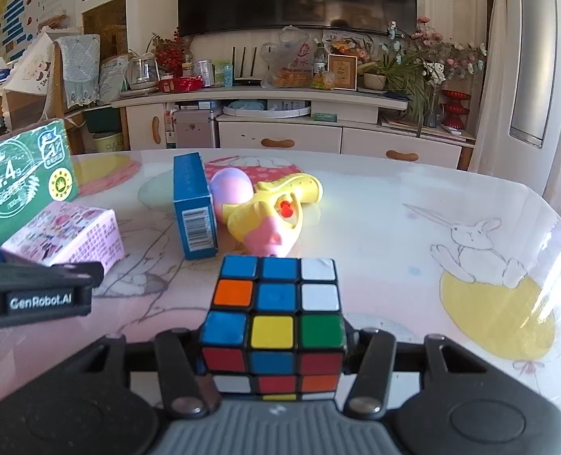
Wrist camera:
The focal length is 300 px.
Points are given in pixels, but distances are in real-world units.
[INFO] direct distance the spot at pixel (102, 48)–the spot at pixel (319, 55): 1332 mm.
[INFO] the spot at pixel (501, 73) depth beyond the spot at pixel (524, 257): 630 mm.
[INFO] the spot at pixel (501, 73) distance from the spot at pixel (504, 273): 1165 mm.
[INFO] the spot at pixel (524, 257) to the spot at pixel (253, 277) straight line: 255 mm.
